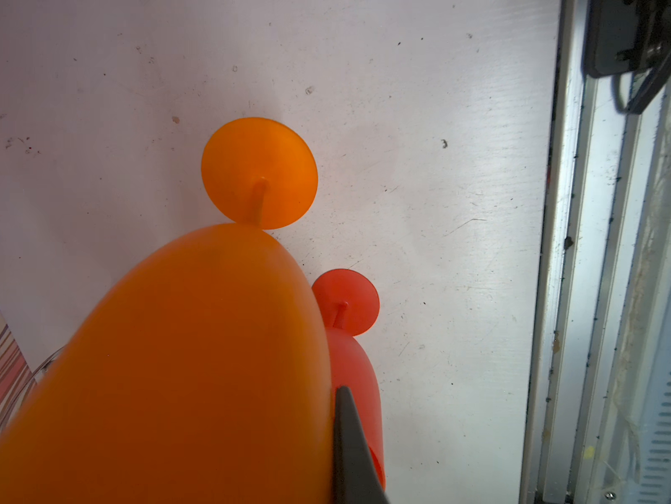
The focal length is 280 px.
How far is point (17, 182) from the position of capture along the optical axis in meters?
0.320

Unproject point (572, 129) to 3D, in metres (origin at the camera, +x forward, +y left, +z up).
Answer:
(0.224, -0.181, 0.088)

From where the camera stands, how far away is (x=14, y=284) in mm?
375

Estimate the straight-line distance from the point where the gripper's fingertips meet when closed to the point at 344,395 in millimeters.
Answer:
12

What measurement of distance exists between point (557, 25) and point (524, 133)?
0.067 m

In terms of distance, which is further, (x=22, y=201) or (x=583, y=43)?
(x=22, y=201)

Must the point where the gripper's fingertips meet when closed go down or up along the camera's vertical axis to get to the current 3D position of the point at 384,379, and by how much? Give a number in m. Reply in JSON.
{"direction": "down", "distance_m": 0.085}

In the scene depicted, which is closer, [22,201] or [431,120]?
[431,120]

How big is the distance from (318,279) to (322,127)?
138 millimetres

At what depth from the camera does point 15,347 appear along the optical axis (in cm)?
44.0

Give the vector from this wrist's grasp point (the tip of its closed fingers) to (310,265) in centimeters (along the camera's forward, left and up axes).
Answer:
(19.8, 2.1, 3.7)

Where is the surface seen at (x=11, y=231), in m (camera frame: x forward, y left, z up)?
(0.346, 0.427, 0.026)

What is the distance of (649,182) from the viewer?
0.226 meters

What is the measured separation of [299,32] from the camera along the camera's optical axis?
0.747 feet

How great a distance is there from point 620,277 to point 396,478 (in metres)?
0.321

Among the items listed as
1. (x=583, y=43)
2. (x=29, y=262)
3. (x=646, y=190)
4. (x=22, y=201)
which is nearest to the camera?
(x=583, y=43)

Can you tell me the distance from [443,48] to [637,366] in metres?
0.314

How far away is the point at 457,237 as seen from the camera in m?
0.261

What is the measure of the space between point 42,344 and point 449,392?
0.577m

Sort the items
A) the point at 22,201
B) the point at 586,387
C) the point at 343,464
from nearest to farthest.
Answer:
the point at 343,464
the point at 586,387
the point at 22,201

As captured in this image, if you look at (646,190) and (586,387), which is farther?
(586,387)

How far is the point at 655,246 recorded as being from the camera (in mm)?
237

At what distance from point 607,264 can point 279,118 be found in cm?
30.7

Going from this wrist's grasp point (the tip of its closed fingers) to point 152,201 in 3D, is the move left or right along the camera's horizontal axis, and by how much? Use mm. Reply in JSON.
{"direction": "left", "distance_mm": 197}

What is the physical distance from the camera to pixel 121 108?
271 millimetres

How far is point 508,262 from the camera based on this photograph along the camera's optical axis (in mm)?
262

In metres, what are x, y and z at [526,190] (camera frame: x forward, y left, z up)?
(0.241, -0.158, 0.048)
